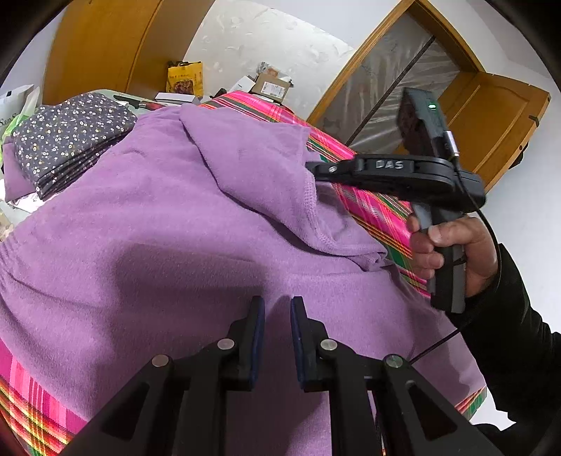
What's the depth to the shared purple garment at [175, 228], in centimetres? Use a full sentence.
The camera is separated from the shared purple garment at [175, 228] by 12.7 cm.

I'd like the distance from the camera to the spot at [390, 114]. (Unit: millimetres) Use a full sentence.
From the lens, the spot at [390, 114] is about 1366 mm away.

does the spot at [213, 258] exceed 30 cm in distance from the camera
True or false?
false

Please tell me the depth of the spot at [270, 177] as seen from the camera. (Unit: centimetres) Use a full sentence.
Seen from the camera, the spot at [270, 177] lies at a depth of 16.2 cm.

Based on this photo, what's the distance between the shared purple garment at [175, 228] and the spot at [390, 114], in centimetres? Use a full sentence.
In the real scene, the shared purple garment at [175, 228] and the spot at [390, 114] are separated by 192.4 cm, point to point.

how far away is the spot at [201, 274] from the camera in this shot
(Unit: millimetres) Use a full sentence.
The camera sees the spot at [201, 274] at a depth of 117 mm.

